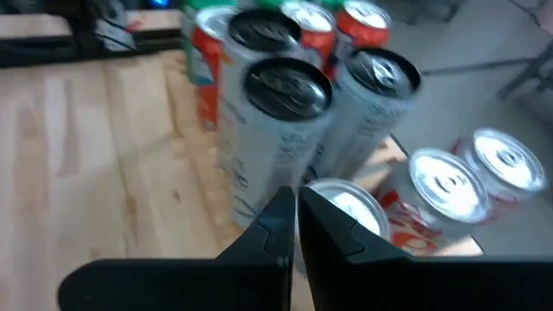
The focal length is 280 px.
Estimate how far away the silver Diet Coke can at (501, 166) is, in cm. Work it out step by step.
Physical span ≈ 6.2 cm
Edge pixels: (482, 129), (520, 204)
Apparent span = √((520 - 482)² + (204 - 129)²) = 84 px
Depth = focal length · physical span / apparent span = 280 · 6.2 / 84 = 20.7 cm
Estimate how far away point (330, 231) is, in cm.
6.9
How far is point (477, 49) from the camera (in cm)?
277.8
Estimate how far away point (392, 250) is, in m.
0.061
